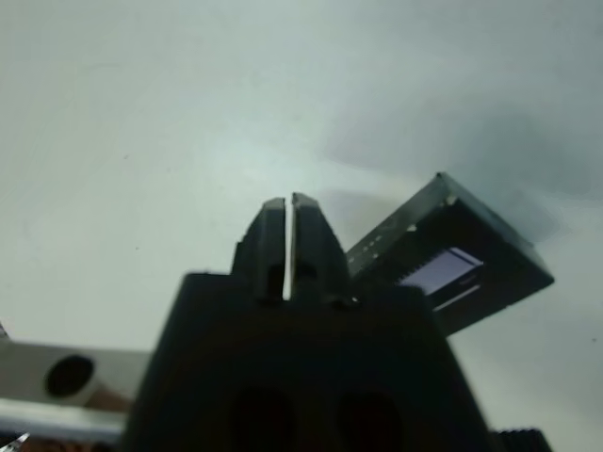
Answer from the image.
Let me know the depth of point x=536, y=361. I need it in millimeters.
161 mm.
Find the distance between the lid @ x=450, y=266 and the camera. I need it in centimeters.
11.6 cm.
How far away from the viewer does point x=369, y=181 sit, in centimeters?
14.0 cm.
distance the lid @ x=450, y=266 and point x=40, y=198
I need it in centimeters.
30.6 cm.
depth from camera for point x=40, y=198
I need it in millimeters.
234 mm.
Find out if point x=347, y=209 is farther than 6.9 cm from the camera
Yes.
